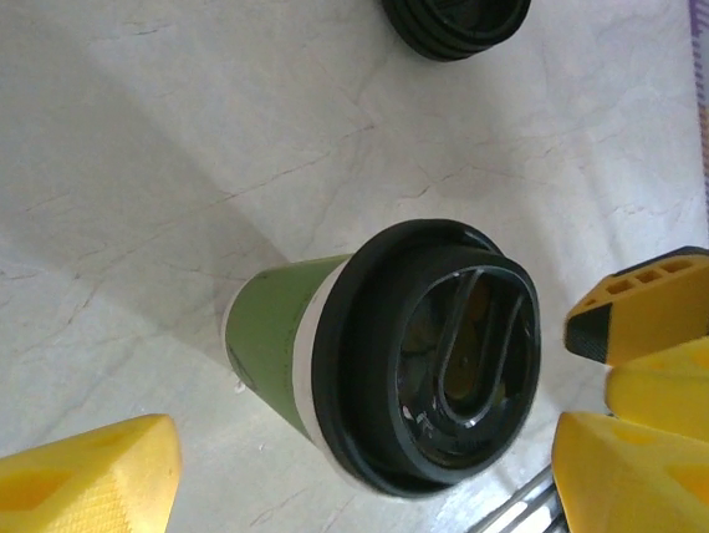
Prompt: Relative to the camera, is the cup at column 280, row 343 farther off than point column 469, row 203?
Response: no

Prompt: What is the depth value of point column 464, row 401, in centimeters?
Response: 15.1 centimeters

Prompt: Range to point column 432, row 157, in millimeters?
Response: 312 millimeters

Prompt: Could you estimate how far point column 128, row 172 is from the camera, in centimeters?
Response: 21.1 centimeters

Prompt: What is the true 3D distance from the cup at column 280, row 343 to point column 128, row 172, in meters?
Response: 0.108 meters

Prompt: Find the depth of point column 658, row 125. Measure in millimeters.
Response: 494 millimeters

